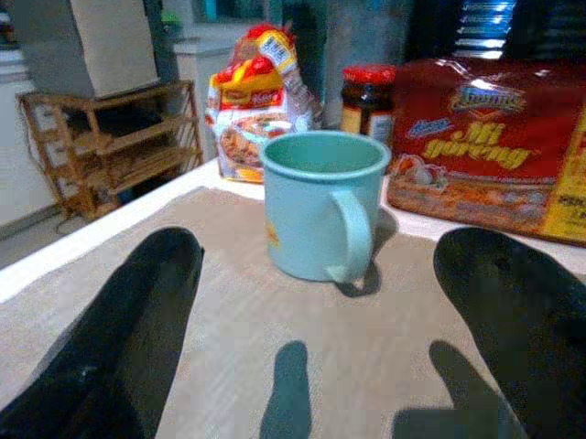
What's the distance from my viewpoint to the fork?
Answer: The camera can't see the fork from here.
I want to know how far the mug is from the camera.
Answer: 0.210 meters.
